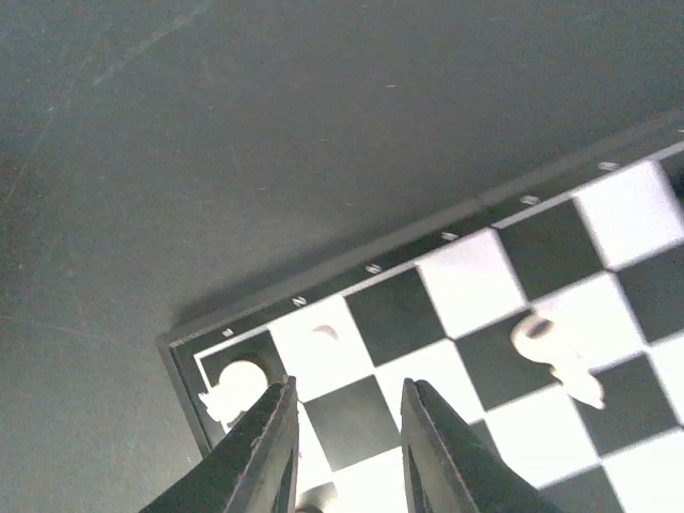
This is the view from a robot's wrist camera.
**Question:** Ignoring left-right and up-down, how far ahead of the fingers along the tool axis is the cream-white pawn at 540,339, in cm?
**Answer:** 4 cm

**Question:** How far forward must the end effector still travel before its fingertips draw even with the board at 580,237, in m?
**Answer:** 0.07 m

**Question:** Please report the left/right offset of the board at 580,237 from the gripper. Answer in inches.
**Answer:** right 3 in

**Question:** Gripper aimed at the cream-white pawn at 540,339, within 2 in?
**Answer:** nope

